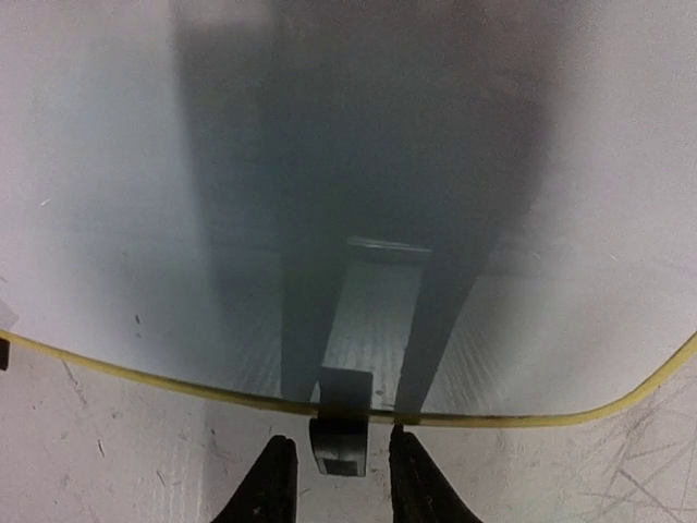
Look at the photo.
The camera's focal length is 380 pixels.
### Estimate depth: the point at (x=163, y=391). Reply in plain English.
Relative to the camera, the point at (x=163, y=391) sits at a depth of 117 millimetres.

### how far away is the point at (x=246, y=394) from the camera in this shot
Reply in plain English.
The point at (x=246, y=394) sits 114 millimetres from the camera.

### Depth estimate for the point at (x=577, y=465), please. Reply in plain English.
The z-distance from the camera to the point at (x=577, y=465) is 105 millimetres.

